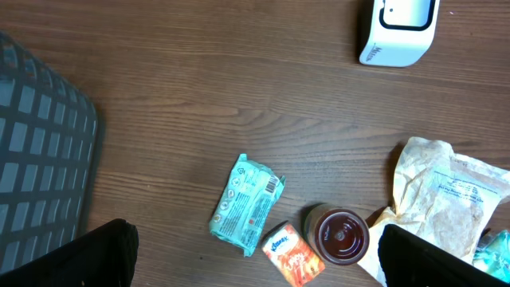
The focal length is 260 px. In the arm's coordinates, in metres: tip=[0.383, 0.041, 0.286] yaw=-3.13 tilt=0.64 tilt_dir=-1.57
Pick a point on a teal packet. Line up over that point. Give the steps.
Teal packet: pixel (253, 188)
Going straight down, the gripper lands at: (252, 204)
Error right in the picture ≈ 0.000 m
Error up in the picture ≈ 0.021 m
Picture right, in the arm's axes = (cos(yaw), sin(yaw)) = (cos(-3.13), sin(-3.13)) = (-1.000, -0.012)
Picture up, in the arm's axes = (-sin(yaw), cos(yaw)) = (0.012, -1.000)
Move = error right · picture right + error up · picture up = 0.000 · (-1.000, -0.012) + 0.021 · (0.012, -1.000) = (0.000, -0.021) m
Target = tip + move = (0.383, 0.041) + (0.000, -0.021) = (0.383, 0.020) m
Distance to move = √(0.000² + (-0.021)²) = 0.021 m
Lined up before moving (within 0.02 m)? 0.021 ≥ 0.02, so no
